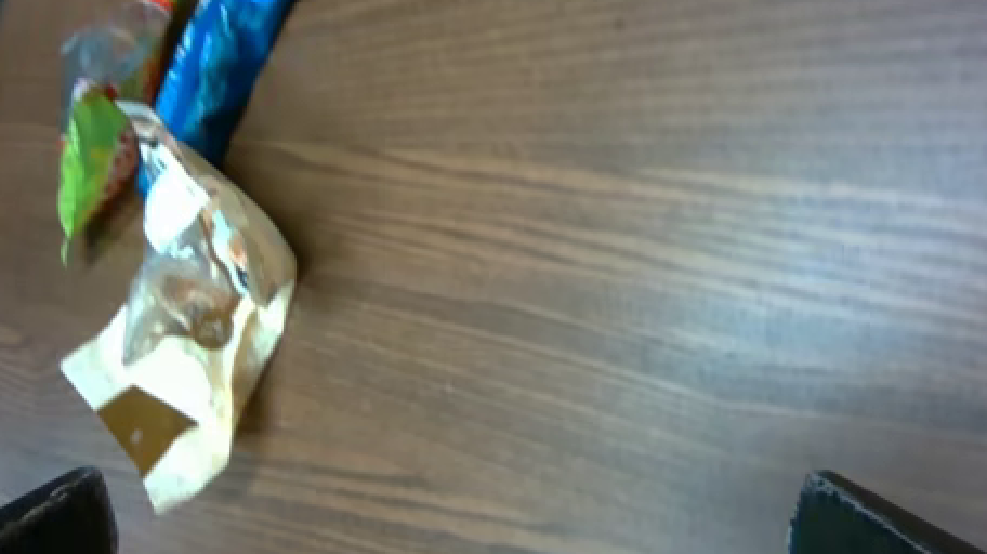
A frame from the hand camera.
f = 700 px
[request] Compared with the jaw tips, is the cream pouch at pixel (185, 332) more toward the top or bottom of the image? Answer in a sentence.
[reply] The cream pouch at pixel (185, 332) is closer to the top edge than the jaw tips.
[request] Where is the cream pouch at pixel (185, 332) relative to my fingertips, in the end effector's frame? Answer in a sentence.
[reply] In the end effector's own frame, reaching the cream pouch at pixel (185, 332) takes a move of 15.0 cm to the left, 13.5 cm down and 26.7 cm forward.
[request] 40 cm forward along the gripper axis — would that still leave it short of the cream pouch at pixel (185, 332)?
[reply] No.
